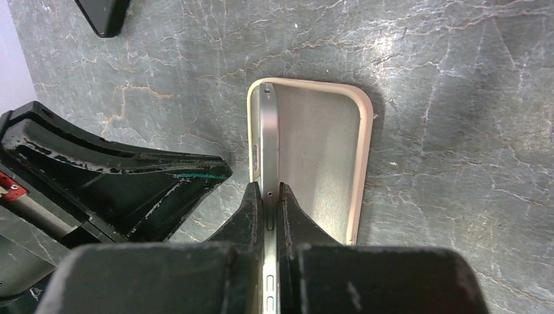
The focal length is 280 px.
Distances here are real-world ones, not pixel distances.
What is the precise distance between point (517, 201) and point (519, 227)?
12 millimetres

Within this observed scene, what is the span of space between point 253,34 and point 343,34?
0.057 meters

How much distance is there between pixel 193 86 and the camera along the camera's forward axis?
0.701 ft

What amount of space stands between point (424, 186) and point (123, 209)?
16.9 cm

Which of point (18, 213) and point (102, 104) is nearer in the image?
point (18, 213)

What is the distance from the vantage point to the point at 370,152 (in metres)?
0.148

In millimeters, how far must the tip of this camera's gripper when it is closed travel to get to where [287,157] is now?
39

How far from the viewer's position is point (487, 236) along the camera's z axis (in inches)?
5.05

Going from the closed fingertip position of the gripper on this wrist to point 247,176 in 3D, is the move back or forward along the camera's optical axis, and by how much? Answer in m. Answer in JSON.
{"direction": "forward", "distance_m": 0.063}

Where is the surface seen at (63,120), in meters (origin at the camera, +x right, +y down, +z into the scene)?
(-0.122, -0.021, 0.160)

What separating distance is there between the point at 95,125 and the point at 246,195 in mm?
315

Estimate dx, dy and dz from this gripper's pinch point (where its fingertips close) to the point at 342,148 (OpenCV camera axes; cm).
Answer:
(3.9, -2.3, 0.7)

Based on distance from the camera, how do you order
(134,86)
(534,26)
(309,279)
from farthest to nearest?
1. (134,86)
2. (534,26)
3. (309,279)

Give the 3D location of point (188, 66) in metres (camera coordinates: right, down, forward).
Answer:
(-0.065, -0.068, 0.209)

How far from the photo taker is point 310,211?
18.6 centimetres

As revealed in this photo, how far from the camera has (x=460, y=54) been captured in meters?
0.112

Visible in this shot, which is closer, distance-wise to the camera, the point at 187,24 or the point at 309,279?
the point at 309,279

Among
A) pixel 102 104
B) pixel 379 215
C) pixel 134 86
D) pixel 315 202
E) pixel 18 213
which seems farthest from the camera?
pixel 102 104

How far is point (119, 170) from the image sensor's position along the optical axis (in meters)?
0.152

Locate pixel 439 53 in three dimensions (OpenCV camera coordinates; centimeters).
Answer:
(6.8, -4.3, 11.6)

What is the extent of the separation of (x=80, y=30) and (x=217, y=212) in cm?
23.8

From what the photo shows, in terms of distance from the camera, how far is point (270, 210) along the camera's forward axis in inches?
4.20

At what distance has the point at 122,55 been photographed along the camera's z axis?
0.257 m

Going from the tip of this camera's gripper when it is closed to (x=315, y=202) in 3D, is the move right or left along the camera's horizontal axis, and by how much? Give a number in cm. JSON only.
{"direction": "right", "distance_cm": 2.8}

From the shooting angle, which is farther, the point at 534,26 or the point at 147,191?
the point at 147,191

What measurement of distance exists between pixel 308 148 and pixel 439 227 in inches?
3.17

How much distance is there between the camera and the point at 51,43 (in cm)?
34.2
